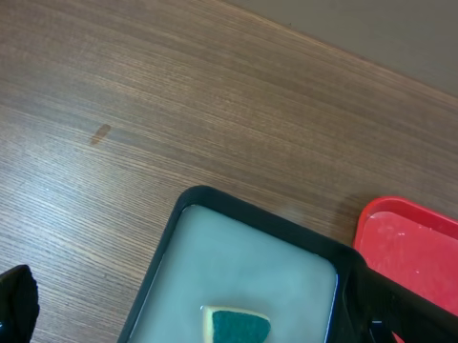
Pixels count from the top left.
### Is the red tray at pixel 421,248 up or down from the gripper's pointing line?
Down.

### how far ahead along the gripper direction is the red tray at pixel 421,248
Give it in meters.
0.195 meters.

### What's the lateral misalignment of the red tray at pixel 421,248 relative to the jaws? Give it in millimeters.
252 millimeters right.

